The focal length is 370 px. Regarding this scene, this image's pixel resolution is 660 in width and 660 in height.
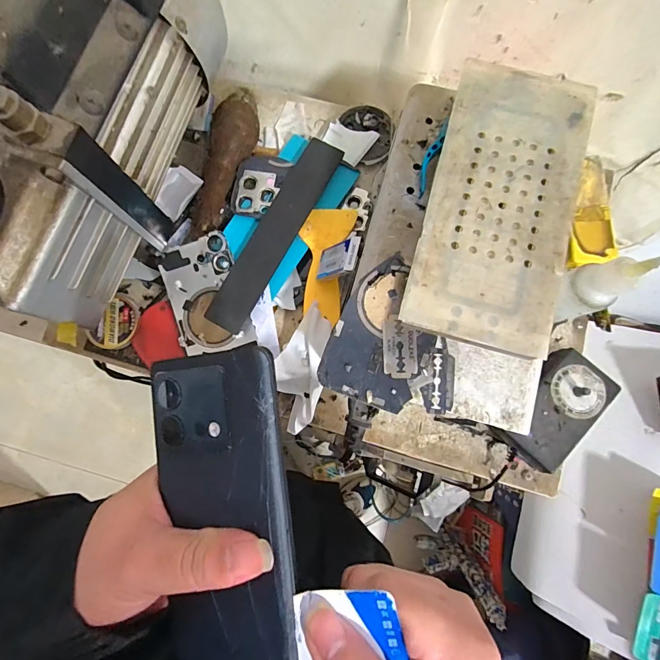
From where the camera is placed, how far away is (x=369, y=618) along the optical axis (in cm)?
15.2

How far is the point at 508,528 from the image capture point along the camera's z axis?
0.878 m

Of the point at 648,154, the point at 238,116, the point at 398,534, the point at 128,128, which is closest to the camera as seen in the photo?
the point at 128,128

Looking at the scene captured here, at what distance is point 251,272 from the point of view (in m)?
0.316

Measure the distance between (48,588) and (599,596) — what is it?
92.0 cm

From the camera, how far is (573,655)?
2.665 feet

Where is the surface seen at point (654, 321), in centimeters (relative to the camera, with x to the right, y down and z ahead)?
(66.2, -1.8, 75.4)

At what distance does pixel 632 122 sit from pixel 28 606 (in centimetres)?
57.4

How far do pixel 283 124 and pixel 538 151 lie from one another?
248 mm

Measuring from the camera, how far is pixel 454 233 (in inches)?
8.12

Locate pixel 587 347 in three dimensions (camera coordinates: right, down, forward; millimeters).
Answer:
(553, 39, 791)

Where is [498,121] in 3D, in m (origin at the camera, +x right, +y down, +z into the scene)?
(0.100, -0.124, 0.218)

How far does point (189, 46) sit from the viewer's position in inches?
10.50

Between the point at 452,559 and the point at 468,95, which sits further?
the point at 452,559

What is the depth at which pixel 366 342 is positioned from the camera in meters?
0.248

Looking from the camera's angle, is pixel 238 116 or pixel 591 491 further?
pixel 591 491

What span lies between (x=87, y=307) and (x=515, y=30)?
1.369ft

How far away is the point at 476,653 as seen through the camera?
5.80 inches

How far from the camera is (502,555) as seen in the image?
0.900 metres

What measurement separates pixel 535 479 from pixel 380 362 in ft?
0.593

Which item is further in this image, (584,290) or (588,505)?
(588,505)

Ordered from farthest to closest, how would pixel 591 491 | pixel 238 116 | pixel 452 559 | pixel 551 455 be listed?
pixel 452 559
pixel 591 491
pixel 238 116
pixel 551 455

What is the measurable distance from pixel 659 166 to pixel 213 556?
54.5 cm
